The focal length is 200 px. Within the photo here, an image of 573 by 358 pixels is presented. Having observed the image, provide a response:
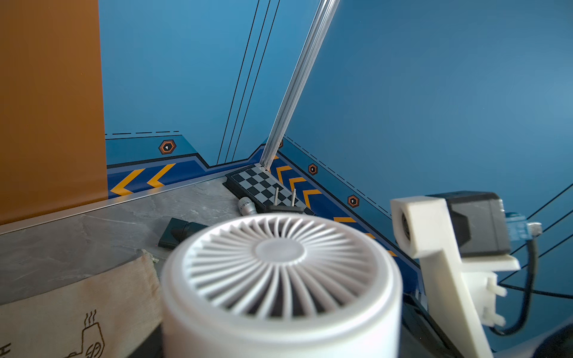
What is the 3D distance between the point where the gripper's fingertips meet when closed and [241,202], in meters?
0.527

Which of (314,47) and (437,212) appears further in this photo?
(314,47)

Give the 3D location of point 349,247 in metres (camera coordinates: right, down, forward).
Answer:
(0.027, 0.026, 0.078)

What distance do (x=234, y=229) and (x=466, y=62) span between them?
718 mm

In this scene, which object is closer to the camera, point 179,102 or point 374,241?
point 374,241

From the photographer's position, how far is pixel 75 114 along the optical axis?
37.3 centimetres

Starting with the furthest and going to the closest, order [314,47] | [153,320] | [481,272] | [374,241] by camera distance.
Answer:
1. [314,47]
2. [153,320]
3. [481,272]
4. [374,241]

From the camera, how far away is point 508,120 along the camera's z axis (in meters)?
0.490

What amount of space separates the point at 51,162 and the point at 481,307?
0.623 metres

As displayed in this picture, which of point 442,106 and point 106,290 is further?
point 442,106

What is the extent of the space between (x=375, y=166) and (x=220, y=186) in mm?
533

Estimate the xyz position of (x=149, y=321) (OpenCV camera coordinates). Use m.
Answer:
(-0.217, 0.228, 0.335)

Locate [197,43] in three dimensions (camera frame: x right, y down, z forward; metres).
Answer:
(-0.190, -0.285, 0.460)

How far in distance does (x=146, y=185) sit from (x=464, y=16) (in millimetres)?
932

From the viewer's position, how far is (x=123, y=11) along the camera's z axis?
13.48 inches

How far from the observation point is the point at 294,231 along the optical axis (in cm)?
9.0

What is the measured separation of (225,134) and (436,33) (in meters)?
0.666

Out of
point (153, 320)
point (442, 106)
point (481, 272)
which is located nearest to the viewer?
point (481, 272)

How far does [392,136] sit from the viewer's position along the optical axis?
2.109 feet

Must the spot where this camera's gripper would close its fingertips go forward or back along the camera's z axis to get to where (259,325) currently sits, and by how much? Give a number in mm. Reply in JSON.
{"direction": "back", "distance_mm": 47}

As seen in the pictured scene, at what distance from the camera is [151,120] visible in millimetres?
480

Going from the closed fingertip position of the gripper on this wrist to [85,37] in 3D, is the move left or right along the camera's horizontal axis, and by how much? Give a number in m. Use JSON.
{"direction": "left", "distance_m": 0.319}

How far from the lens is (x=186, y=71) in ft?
1.565

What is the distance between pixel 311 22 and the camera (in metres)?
0.686

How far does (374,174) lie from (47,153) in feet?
2.714

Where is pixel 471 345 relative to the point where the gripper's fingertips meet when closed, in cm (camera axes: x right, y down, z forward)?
(9.7, 3.0, 0.6)

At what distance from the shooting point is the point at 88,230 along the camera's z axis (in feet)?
1.356
